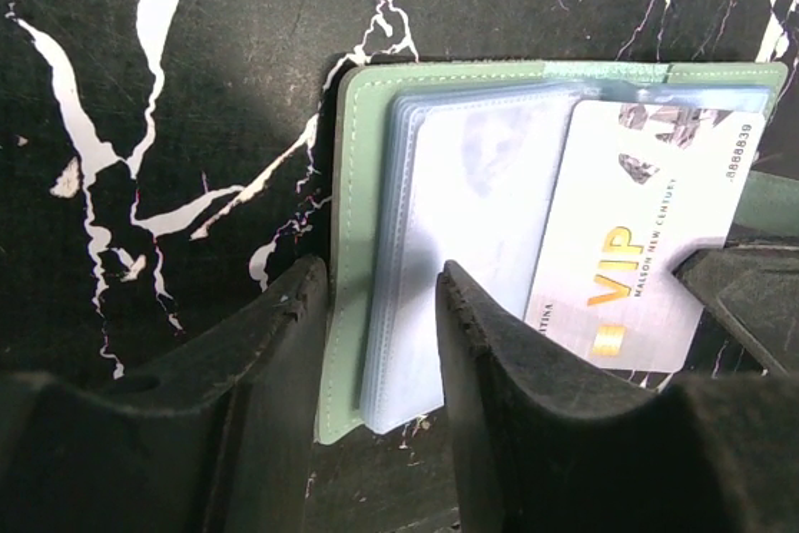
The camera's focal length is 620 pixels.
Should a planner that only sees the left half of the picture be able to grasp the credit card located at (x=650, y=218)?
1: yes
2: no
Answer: 2: no
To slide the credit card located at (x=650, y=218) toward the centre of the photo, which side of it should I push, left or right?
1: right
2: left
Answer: 1: right
